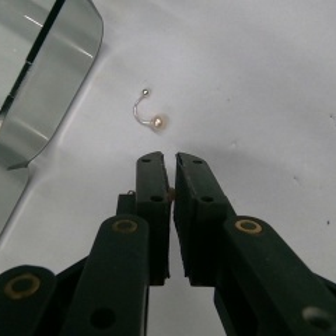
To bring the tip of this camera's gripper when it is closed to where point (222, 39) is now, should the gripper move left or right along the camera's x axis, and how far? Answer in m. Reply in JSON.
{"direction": "right", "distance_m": 0.021}

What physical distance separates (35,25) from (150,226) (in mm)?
97

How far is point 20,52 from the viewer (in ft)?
0.393

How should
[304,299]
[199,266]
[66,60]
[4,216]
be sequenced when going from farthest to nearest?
[4,216], [66,60], [199,266], [304,299]

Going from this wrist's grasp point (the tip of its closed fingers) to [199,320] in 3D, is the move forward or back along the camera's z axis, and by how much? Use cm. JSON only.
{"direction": "forward", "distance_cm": 1.9}

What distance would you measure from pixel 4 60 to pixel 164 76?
0.066m

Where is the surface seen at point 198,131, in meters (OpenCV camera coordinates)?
(0.012, -0.015, 0.122)

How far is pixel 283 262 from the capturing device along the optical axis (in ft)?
0.195

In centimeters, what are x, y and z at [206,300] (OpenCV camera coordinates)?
(1.6, 5.6, 13.1)

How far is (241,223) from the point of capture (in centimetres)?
7.2

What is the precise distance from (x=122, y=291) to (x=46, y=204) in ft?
0.294

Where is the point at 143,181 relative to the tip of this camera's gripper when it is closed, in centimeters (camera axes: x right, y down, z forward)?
(-0.7, -0.3, -2.9)

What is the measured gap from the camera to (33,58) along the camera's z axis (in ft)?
0.251

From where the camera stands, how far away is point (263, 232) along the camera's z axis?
69 millimetres

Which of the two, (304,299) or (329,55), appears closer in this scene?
(304,299)

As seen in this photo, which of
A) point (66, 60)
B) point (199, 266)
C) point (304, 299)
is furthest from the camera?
point (66, 60)

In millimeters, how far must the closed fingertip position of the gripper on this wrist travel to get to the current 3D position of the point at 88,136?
39

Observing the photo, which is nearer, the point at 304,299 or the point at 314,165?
the point at 304,299

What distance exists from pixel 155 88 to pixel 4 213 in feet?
0.273

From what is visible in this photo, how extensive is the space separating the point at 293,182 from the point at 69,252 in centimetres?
9.8

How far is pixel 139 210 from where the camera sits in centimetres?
7.4

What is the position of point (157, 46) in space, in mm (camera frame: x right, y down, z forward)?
(-4, -47, 118)

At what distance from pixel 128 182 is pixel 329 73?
0.287 ft

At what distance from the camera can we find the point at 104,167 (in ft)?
0.410

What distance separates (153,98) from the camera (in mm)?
121

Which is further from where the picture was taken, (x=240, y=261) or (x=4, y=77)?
(x=4, y=77)

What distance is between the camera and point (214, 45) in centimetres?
11.8
